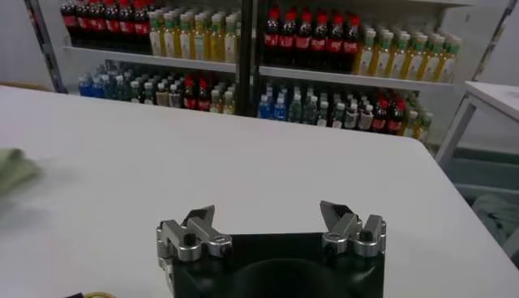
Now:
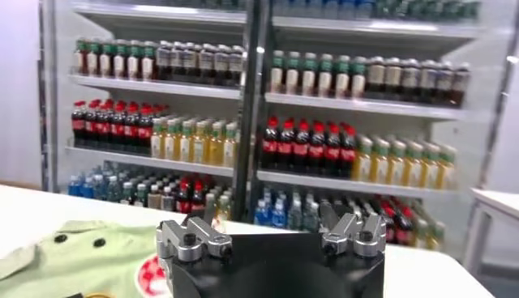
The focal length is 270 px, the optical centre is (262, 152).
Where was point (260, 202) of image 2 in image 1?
[263, 97]
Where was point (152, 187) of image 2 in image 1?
[159, 85]
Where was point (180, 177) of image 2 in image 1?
[184, 75]
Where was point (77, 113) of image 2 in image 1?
[66, 8]
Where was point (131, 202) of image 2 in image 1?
[141, 101]
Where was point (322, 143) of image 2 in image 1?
[324, 36]
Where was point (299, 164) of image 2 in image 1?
[301, 59]
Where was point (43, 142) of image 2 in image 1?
[41, 42]
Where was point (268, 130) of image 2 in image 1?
[270, 22]
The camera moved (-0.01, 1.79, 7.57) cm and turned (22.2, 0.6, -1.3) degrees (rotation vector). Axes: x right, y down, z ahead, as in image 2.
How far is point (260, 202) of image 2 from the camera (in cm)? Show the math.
In image 1: (263, 97)
Lens distortion: small
Corrected for the turn = (263, 97) rotated by (-22.2, -0.6, 1.3) degrees = (260, 203)
Shift in y = 203 - 202 = 1 px, too small to triangulate
Estimated depth ≈ 127.1 cm
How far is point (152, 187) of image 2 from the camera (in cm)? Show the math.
In image 1: (159, 85)
Lens distortion: small
Corrected for the turn = (159, 85) rotated by (-22.2, -0.6, 1.3) degrees = (158, 189)
Shift in x = 158 - 152 = 6 px, too small to triangulate
Estimated depth ≈ 132.0 cm
